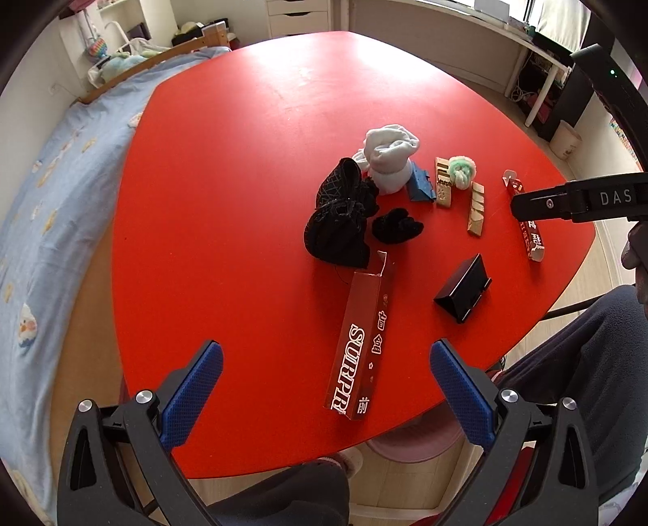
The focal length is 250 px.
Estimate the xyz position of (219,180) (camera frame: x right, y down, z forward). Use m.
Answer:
(-0.095, -0.083, 0.195)

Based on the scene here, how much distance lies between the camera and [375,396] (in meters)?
0.127

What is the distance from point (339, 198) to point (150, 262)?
0.156 m

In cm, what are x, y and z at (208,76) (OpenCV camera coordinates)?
(-22.3, -37.3, 31.8)

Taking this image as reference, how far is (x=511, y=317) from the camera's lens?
5.50 inches

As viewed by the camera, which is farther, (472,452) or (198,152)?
(472,452)

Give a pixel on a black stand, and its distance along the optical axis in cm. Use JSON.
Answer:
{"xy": [464, 289], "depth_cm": 13.4}

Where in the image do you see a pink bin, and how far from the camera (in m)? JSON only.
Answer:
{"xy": [413, 443], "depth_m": 0.379}

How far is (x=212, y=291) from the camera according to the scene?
155 millimetres

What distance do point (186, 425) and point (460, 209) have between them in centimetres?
21.9

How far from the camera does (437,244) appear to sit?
0.536 feet

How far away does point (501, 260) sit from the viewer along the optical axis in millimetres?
157

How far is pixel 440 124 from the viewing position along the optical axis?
0.730ft

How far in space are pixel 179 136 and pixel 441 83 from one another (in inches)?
15.29

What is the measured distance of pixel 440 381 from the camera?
0.096m

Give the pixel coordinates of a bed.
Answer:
(45, 190)

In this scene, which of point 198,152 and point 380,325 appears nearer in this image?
point 380,325

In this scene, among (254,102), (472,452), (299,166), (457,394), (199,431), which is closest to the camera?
(457,394)

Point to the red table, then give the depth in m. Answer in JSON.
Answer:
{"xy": [243, 202], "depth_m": 0.183}

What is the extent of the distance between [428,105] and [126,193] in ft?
1.231

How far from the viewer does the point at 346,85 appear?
0.853ft
